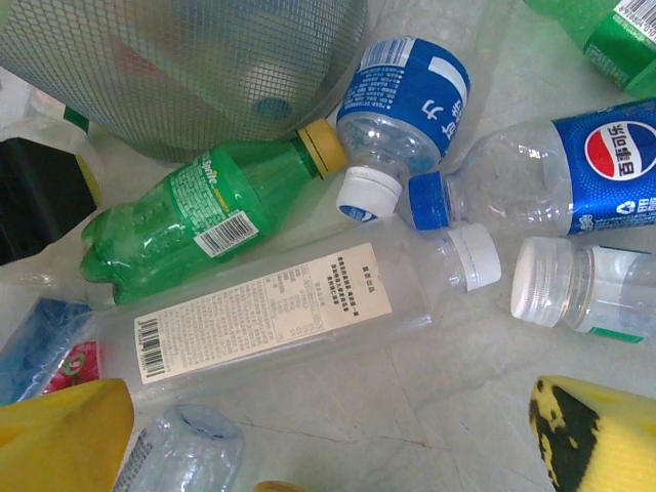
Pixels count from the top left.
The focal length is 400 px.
For a viewer looking at a mirror reflection of this photo, which item sits on the right-hand side, the long white-labelled bottle at (267, 313) or the blue-labelled bottle at (405, 93)?
the long white-labelled bottle
Suppose the long white-labelled bottle at (267, 313) is pushed on its left side, camera view. Does it slide toward the Pepsi bottle at (554, 173)?
yes
Where would the white-capped bottle at (583, 288) land, bottom or top, once the image is given a quarter-turn clockwise?
bottom
If objects in the photo were listed from top to bottom, which of the blue-labelled bottle at (405, 93) or the long white-labelled bottle at (267, 313) would come earlier?
the blue-labelled bottle
Would a gripper nudging the Pepsi bottle at (554, 173) straight to the image's vertical midline push it right or left?
left
